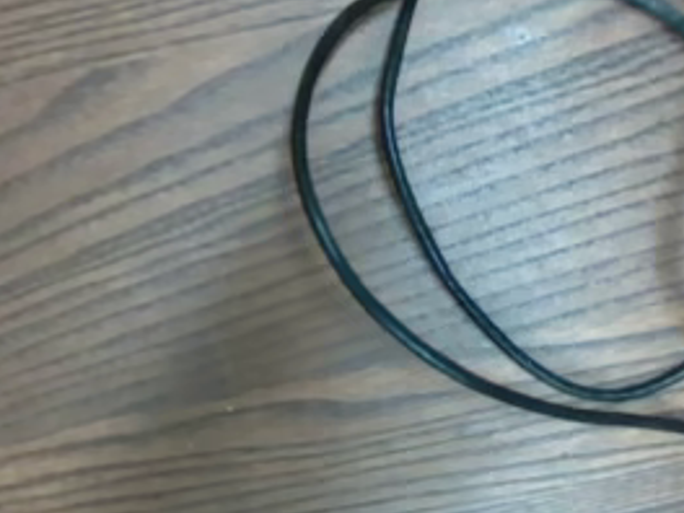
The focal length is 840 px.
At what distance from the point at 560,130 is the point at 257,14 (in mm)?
111

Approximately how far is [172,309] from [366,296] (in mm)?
68

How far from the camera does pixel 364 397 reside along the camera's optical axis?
297 millimetres

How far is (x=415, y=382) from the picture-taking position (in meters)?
0.297

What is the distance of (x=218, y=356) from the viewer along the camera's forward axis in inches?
11.76

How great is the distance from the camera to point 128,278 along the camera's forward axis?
0.300 m

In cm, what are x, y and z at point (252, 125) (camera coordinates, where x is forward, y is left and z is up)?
(29.7, 3.0, 4.4)

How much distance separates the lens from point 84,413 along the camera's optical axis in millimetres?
301

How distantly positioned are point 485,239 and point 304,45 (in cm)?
9.1

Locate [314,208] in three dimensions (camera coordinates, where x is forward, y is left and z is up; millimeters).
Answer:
(290, 9, 16)

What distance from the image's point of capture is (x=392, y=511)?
0.976 ft

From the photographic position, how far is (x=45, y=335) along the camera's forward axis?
0.301m

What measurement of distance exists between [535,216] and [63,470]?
0.190 metres

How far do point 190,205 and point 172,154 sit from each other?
18 millimetres

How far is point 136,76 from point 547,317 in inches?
6.47

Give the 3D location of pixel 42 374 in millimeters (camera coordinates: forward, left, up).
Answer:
(301, 104, -42)

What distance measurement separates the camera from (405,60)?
296 millimetres

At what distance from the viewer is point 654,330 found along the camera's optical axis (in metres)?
0.293
